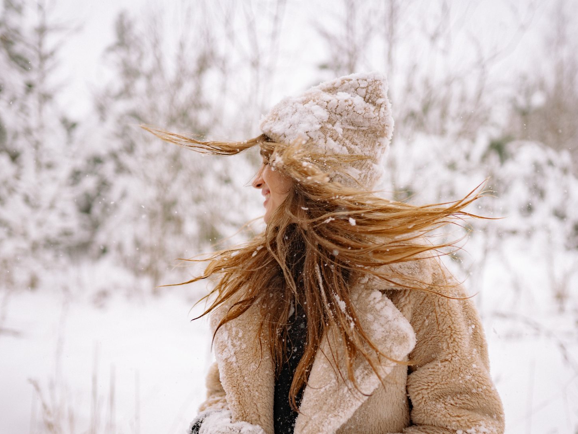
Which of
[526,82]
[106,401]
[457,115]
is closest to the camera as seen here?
[106,401]

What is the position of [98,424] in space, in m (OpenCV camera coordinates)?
(-1.34, 1.47, 2.53)

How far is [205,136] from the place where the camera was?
1870 millimetres

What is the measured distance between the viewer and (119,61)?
9.32 meters

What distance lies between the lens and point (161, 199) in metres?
7.52

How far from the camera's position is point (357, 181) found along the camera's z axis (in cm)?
133

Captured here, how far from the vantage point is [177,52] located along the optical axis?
6.73m

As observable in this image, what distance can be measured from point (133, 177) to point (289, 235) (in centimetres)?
885

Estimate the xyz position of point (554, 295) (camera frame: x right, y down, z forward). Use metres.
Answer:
(4.42, 1.30, 5.56)

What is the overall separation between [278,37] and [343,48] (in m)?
1.18

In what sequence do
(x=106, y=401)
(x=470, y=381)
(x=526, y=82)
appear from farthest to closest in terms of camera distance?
(x=526, y=82) > (x=106, y=401) > (x=470, y=381)

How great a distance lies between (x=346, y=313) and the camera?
1.22m

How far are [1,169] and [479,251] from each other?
368 inches

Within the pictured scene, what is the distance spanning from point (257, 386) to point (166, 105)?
7.17 metres

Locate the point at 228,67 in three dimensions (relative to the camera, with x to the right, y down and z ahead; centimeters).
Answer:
(-101, -252, 592)

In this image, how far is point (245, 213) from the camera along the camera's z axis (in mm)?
6479

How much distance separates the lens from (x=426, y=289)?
1146 mm

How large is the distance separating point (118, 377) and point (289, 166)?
138 inches

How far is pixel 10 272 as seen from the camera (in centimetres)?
747

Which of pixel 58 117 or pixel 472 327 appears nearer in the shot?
pixel 472 327

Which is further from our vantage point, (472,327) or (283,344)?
(283,344)

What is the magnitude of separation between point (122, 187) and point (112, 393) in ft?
26.8

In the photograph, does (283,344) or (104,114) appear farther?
(104,114)
